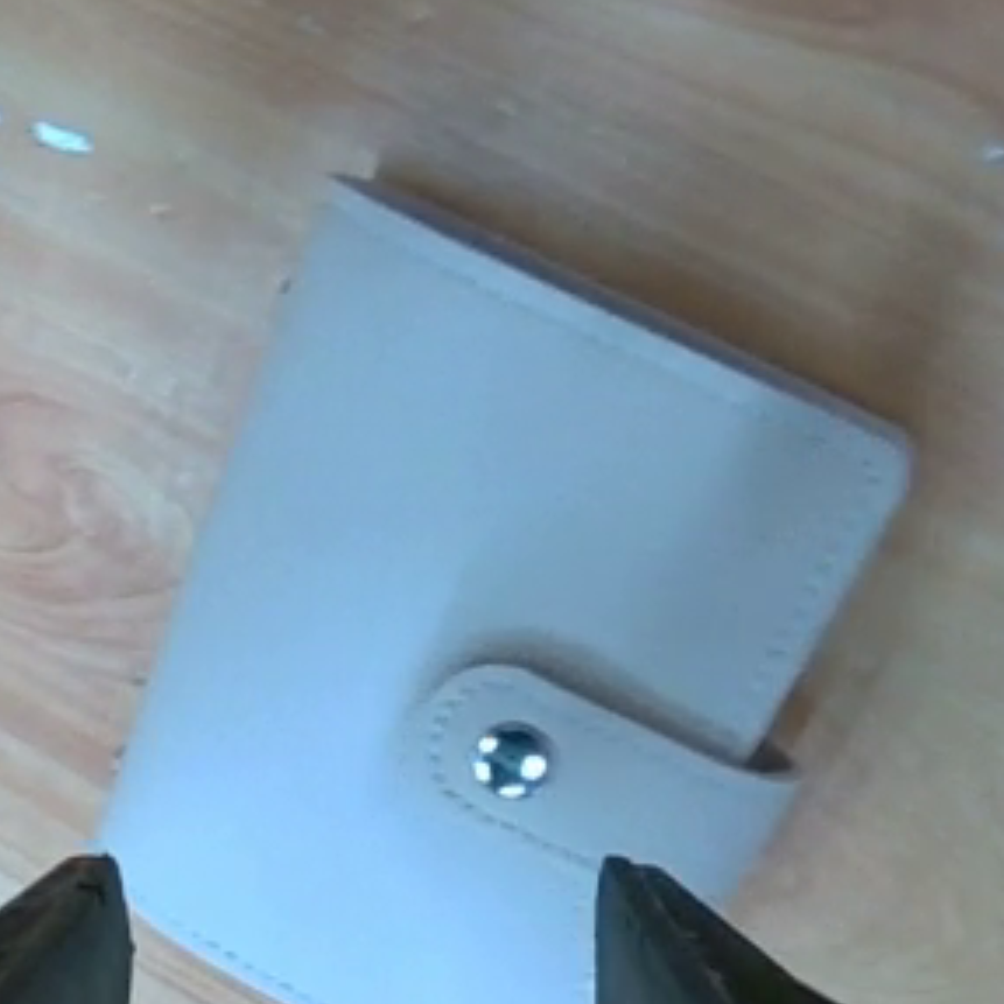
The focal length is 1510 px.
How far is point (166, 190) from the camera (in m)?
0.197
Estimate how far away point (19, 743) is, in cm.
23.7
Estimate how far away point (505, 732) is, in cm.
18.4
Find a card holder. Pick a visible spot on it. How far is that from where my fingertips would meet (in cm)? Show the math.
Where the fingertips would meet: pixel (299, 902), depth ≈ 14.9 cm
Card holder: pixel (543, 515), depth ≈ 17.7 cm
Ahead = object depth - fingertip depth = 17.7 - 14.9 = 2.8 cm
Right of the fingertips ≈ 2.8 cm
Down from the fingertips ≈ -4.2 cm
Distance = sqrt(ahead^2 + right^2 + down^2) = sqrt(2.8^2 + 2.8^2 + (-4.2)^2) = 5.8 cm
